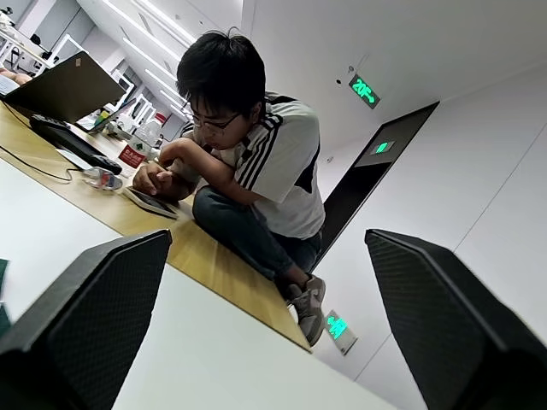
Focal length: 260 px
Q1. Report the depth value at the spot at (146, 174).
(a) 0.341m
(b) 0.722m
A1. b

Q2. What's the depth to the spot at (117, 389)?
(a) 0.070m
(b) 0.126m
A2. a

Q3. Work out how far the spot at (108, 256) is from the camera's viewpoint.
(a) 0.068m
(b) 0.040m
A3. a

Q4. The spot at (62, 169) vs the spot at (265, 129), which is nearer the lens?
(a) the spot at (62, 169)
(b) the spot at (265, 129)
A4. a

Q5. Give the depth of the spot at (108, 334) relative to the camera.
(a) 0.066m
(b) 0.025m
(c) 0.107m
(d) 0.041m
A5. a

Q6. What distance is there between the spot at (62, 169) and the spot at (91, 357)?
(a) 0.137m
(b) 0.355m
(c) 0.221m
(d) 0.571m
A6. d

